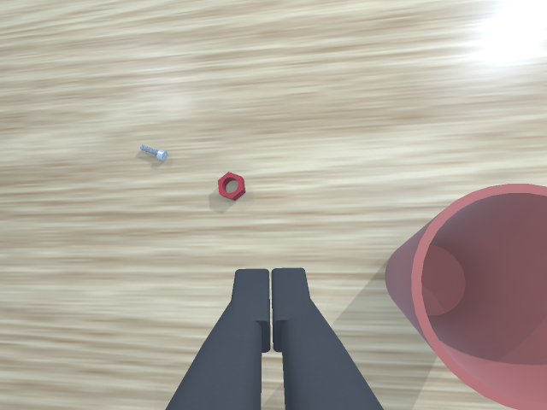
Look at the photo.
Operator: From the camera's viewpoint, is the bolt near (x=159, y=154) closer in than the cup near (x=482, y=291)?
Robot: no
Operator: Range to the spot at (x=63, y=220)?
Robot: 0.233 m
Operator: Estimate depth: the nut near (x=226, y=181).
Robot: 0.215 m
Operator: Order the spot at (x=48, y=365) and the spot at (x=520, y=248) by distance to the camera: which is closest?
Robot: the spot at (x=520, y=248)
Operator: I want the one farther from the camera, the spot at (x=436, y=359) or the spot at (x=202, y=202).
Robot: the spot at (x=202, y=202)
Operator: Work out how far the spot at (x=427, y=188) is from the camera's viewpoint.
Robot: 0.199 m
